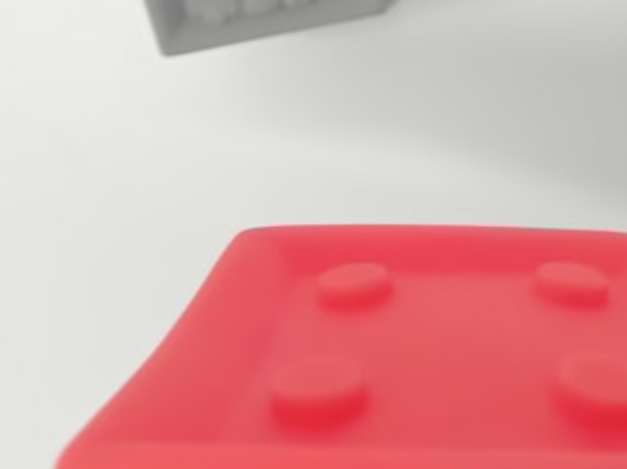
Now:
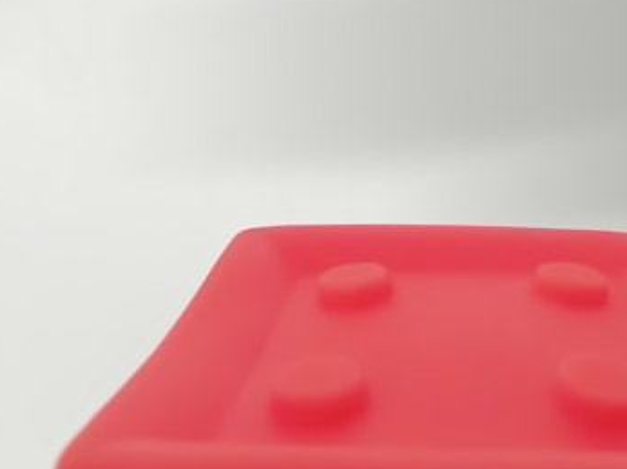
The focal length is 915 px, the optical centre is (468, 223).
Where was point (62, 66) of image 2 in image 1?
[381, 215]
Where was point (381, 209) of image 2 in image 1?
hidden
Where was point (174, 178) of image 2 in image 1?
hidden
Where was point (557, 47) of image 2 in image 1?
out of view
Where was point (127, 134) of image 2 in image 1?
hidden
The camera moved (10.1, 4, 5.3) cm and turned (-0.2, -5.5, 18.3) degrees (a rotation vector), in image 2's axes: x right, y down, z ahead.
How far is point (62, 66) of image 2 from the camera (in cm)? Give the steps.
Match in image 1: (381, 215)
Lens distortion: small
Corrected for the turn = (381, 215) rotated by (0.2, 5.5, -18.3) degrees = (469, 226)
Disparity in x = 469 − 62 = 407 px
Pixels from centre = 469 − 468 = 1 px
Depth = (focal length × move right − pixels from centre × move ahead) / disparity = (915 × 10.1 − 1 × 5.3) / 407 = (9241.5 − 5.3) / 407 = 9236.2 / 407 = 22.7 cm
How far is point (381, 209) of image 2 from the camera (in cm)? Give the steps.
Match in image 1: hidden, so can't triangulate
Estimated depth ≈ 24.0 cm
